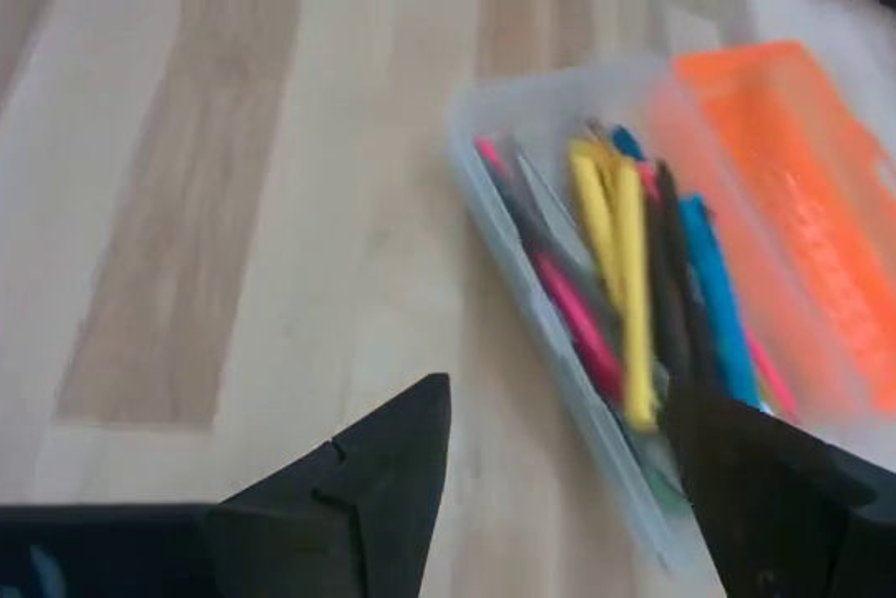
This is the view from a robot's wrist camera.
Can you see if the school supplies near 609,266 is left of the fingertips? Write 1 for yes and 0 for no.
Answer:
0
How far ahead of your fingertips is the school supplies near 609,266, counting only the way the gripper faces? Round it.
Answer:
0.15 meters
